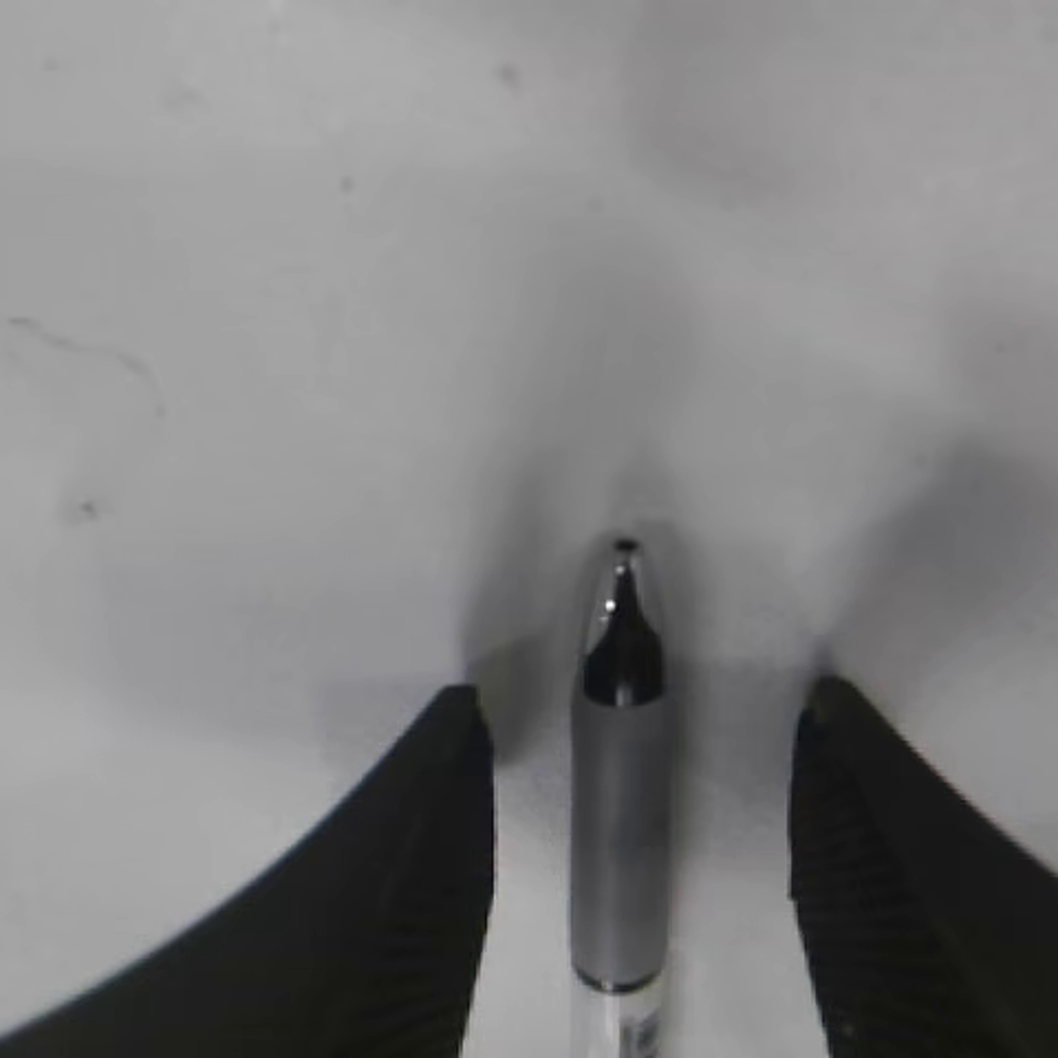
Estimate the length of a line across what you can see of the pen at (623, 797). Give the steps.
Real span ≈ 1.1 cm
Endpoints: (574, 797), (671, 797)
Span in the image = 671 - 574 = 97 px
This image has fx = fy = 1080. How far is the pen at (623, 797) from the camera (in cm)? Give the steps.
Depth = focal length * real span / span in the image = 1080 * 1.1 / 97 = 12.2 cm
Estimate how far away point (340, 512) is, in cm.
11.3
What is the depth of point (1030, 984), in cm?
6.6
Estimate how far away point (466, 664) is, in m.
0.120
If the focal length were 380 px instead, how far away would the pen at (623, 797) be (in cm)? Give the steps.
Depth = focal length * real span / span in the image = 380 * 1.1 / 97 = 4.3 cm
